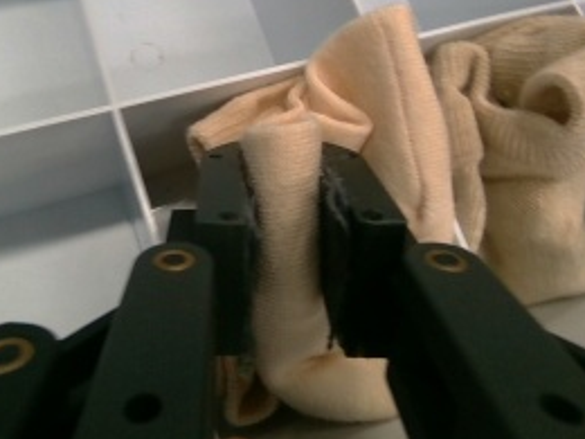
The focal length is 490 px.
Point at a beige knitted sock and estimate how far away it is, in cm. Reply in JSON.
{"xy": [538, 111], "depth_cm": 10.7}
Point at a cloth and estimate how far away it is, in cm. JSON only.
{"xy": [361, 102], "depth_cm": 10.1}
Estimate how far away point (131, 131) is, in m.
0.11
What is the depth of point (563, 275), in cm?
12.6
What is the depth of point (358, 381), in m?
0.10
